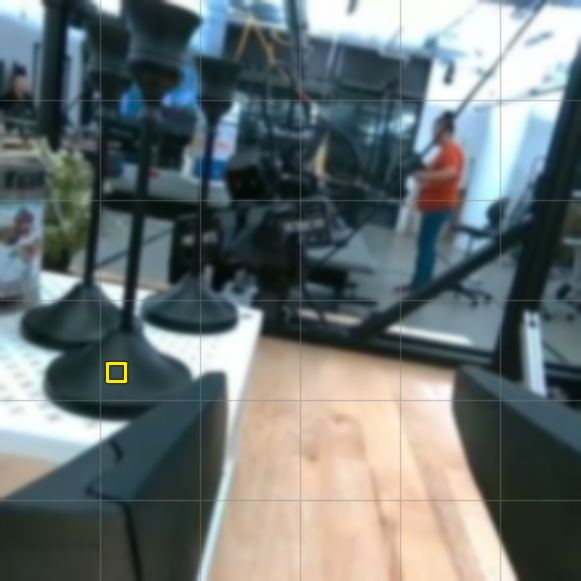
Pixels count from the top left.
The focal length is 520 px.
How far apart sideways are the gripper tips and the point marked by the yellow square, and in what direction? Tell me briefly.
My estimate is 88mm to the left.

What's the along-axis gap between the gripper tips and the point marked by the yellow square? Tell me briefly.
Still 112mm.

